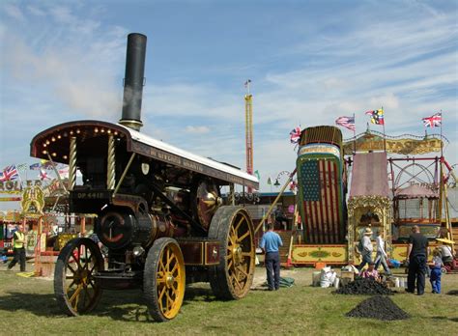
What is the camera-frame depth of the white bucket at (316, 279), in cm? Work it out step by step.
Opposite edges: (316, 270), (316, 286)
Real size across the line of sight ≈ 34.4 cm
Size in the image = 286 - 270 = 16 px
Focal length ≈ 530 px
Distance from the camera = focal length * real size / size in the image = 530 * 34.4 / 16 = 1139.5 cm
